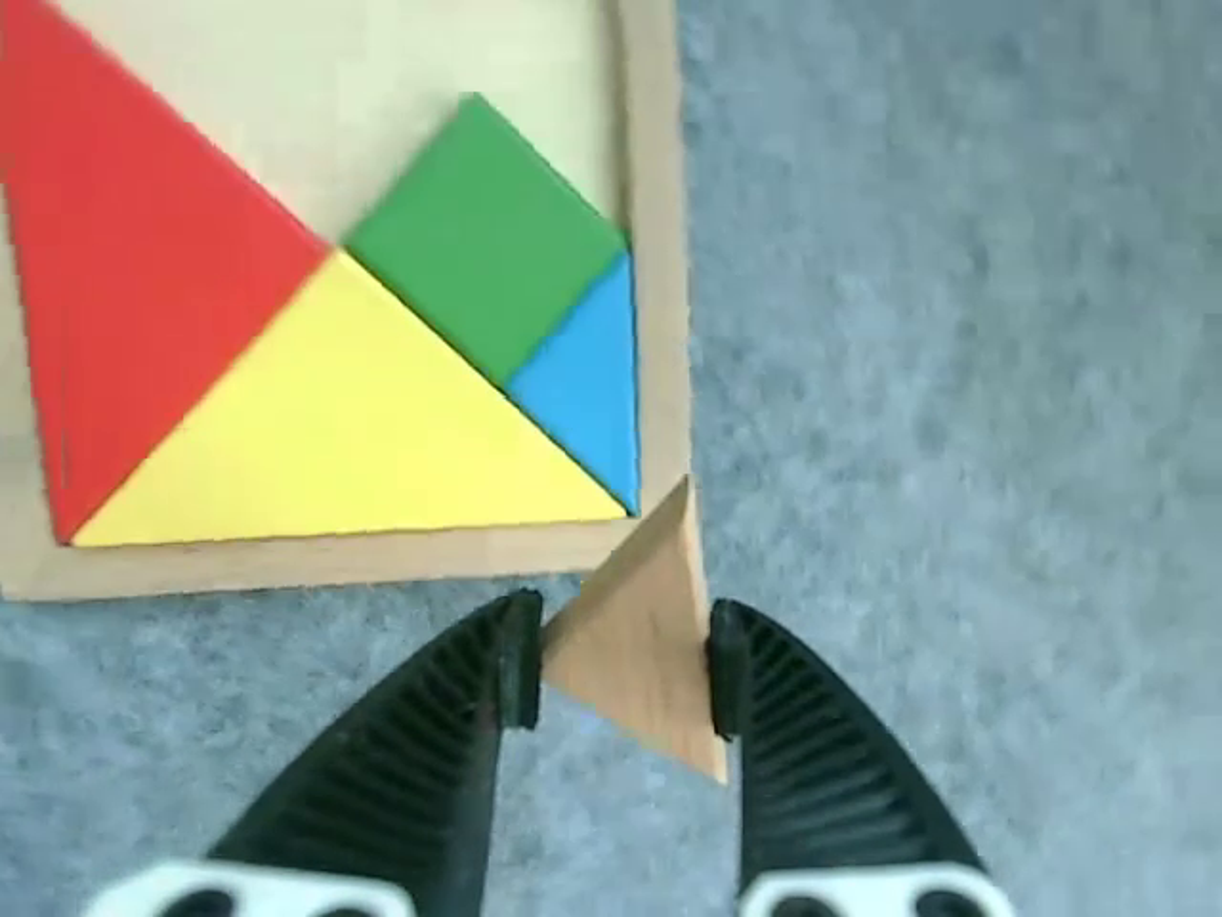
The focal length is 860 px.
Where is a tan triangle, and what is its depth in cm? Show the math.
Pixel: (644, 614)
Edge pixels: (543, 650), (706, 631)
Span in the image = sqrt((706 - 543)**2 + (650 - 631)**2) = 164 px
True span ~ 2.3 cm
Distance from the camera = focal length * true span / span in the image = 860 * 2.3 / 164 = 12.1 cm
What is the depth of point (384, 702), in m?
0.097
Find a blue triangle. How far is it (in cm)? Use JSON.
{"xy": [589, 384], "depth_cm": 15.9}
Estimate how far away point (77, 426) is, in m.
0.143
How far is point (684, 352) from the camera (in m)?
0.162
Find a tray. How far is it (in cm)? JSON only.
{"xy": [653, 287], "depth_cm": 15.9}
